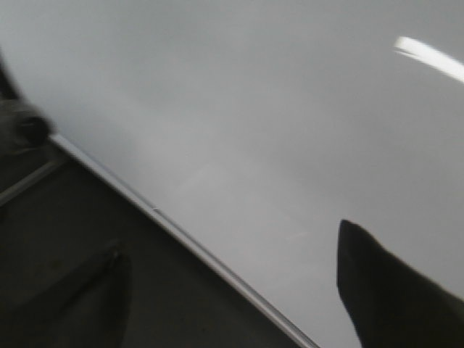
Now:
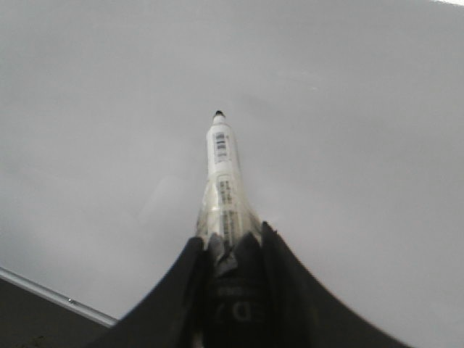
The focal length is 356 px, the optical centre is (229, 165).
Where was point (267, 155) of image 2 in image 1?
[375, 127]
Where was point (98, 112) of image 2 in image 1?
[247, 60]
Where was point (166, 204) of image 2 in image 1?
[272, 147]
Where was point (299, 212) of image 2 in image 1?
[385, 179]
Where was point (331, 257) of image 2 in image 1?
[399, 222]
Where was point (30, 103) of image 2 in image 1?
[192, 39]
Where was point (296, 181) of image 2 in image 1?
[391, 154]
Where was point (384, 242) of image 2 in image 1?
[448, 219]
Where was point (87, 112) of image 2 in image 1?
[237, 58]
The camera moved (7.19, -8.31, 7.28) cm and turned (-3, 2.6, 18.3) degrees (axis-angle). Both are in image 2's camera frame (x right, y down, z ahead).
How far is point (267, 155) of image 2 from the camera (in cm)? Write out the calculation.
Same point in image 1: (375, 127)
Lens distortion: small
With the camera's turn undone = (375, 127) rotated by (3, -2.6, -18.3) degrees = (336, 68)
Parallax in y = 68 − 155 = -87 px
Pixels from centre = 68 − 165 = -97 px
Depth = (focal length × move down − pixels from centre × move ahead) / parallax = (356 × (-8.31) − (-97) × 7.28) / (-87) = (-2958.36 − (-706.16)) / (-87) = -2252.2 / (-87) = 25.9 cm
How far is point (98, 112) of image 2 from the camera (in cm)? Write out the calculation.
Same point in image 1: (247, 60)
Lens distortion: small
With the camera's turn undone = (247, 60) rotated by (3, -2.6, -18.3) degrees = (194, 42)
Parallax in x = 194 − 98 = 96 px
Pixels from centre = 194 − 229 = -35 px
Depth = (focal length × move right − pixels from centre × move ahead) / parallax = (356 × 7.19 − (-35) × 7.28) / 96 = (2559.64 − (-254.8)) / 96 = 2814.44 / 96 = 29.3 cm
